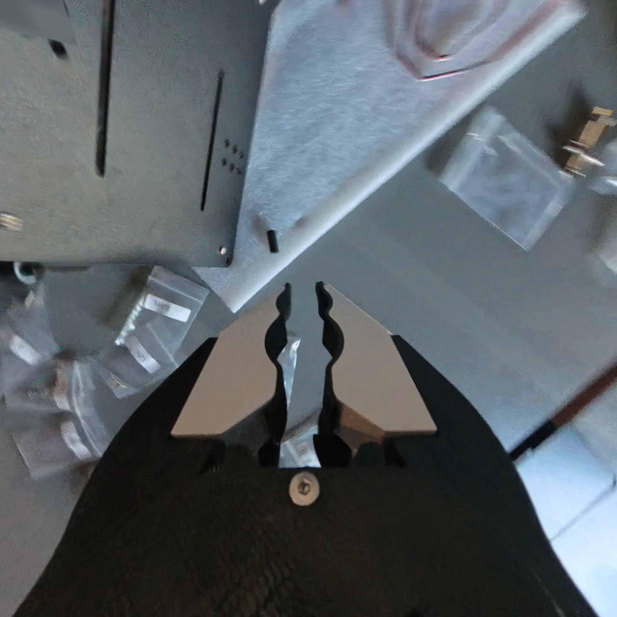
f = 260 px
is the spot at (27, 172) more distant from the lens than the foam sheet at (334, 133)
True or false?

False.

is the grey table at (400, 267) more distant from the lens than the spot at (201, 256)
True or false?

True.

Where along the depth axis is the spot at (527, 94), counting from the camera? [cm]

18.6 centimetres.

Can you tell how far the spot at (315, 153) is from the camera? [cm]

The depth is 17.9 centimetres.

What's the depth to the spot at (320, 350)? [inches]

8.1 inches from the camera.

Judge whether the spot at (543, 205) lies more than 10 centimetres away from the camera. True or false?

True.

